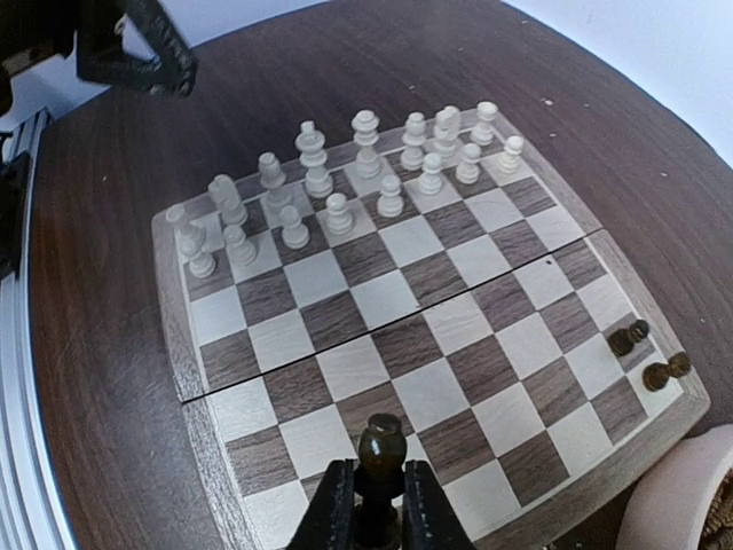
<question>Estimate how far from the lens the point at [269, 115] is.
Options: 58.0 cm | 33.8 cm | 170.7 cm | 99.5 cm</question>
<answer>33.8 cm</answer>
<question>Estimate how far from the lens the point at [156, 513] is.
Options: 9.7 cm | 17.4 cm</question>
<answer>17.4 cm</answer>
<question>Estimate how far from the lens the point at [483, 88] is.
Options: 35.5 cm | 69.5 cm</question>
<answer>35.5 cm</answer>
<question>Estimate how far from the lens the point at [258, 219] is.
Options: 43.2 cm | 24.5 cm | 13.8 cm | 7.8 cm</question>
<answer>24.5 cm</answer>
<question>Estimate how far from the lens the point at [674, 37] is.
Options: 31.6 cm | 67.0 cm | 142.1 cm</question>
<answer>31.6 cm</answer>
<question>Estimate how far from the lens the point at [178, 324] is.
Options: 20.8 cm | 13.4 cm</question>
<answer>20.8 cm</answer>
